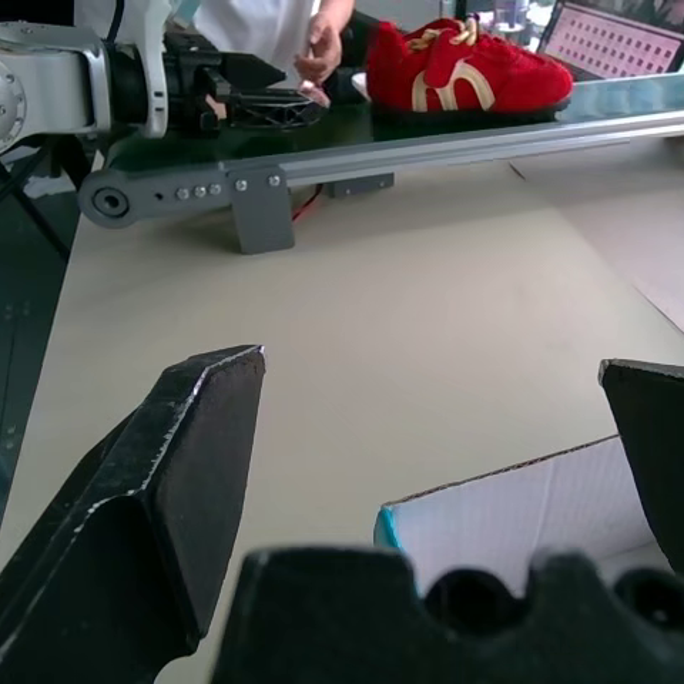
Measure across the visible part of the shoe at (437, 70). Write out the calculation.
Actual size ~ 16.3 cm
Edges: (366, 72), (564, 69)
Size in pixels = sqrt((564 - 366)**2 + (72 - 69)**2) = 198 px
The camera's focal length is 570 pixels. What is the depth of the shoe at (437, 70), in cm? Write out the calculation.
Depth = focal length * actual size / size in pixels = 570 * 16.3 / 198 = 46.9 cm
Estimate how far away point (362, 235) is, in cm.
46.5
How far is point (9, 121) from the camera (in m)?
0.31
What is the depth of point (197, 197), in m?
0.40
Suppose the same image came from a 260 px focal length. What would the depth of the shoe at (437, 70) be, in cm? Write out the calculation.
Depth = focal length * actual size / size in pixels = 260 * 16.3 / 198 = 21.4 cm
